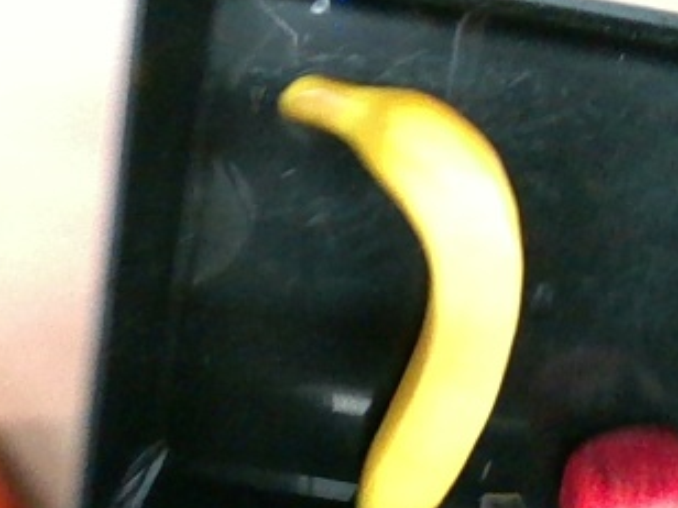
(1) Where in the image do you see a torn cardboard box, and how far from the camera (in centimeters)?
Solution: Not in this picture
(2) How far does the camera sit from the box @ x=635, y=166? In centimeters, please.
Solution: 34.6 centimetres
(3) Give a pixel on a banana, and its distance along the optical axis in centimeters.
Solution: x=445, y=311, 32.9 centimetres
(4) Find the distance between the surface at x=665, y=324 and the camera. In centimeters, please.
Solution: 36.9 centimetres
